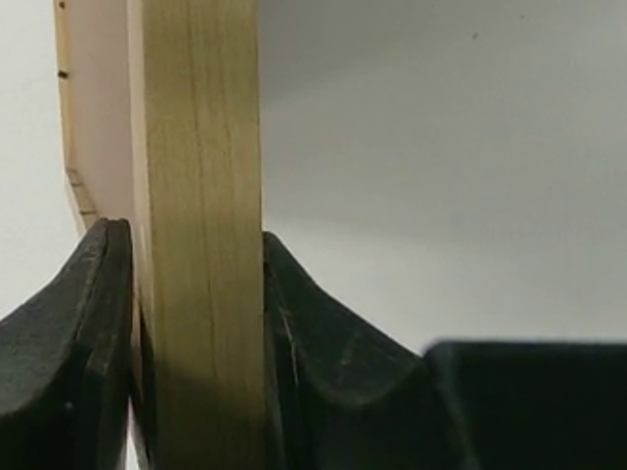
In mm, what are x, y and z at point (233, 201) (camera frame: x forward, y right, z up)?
(99, -11, 4)

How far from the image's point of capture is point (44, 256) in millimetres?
513

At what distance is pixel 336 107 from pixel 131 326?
0.23 meters

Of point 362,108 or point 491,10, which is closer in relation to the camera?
point 491,10

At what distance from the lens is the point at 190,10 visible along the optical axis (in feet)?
0.30

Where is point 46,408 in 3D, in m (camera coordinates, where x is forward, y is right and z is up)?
(0.063, -0.023, -0.015)

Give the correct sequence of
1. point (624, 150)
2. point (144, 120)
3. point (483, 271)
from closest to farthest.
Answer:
point (144, 120) < point (624, 150) < point (483, 271)

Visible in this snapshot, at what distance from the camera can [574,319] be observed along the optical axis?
0.29 m

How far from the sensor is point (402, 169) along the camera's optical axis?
326 millimetres

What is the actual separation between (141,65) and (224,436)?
51 mm

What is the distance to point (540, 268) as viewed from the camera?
0.30 metres

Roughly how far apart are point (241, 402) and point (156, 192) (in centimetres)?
3.1

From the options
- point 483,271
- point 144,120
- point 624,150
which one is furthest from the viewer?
point 483,271

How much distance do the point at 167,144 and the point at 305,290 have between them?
0.03 meters

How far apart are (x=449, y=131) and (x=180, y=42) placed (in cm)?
22.8

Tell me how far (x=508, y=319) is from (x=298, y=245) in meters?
0.10

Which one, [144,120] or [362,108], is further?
[362,108]

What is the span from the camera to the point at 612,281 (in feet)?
0.93

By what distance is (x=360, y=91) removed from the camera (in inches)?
13.00

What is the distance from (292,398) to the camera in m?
0.08

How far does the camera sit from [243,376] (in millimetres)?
102

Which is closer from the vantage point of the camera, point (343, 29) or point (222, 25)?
point (222, 25)

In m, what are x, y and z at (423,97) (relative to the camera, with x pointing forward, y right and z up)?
(0.313, 0.045, 0.057)
